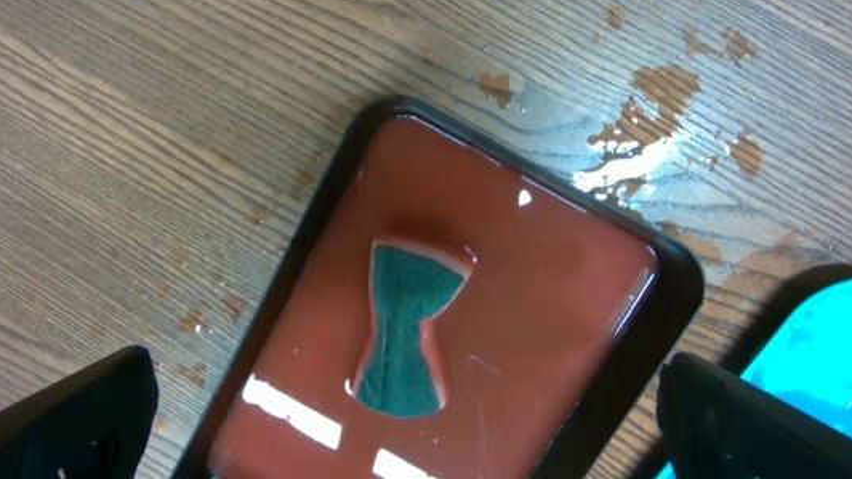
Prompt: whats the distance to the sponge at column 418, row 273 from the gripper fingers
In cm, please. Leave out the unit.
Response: 16.9

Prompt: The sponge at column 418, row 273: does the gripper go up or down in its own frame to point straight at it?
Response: down

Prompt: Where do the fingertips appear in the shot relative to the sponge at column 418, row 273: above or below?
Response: below

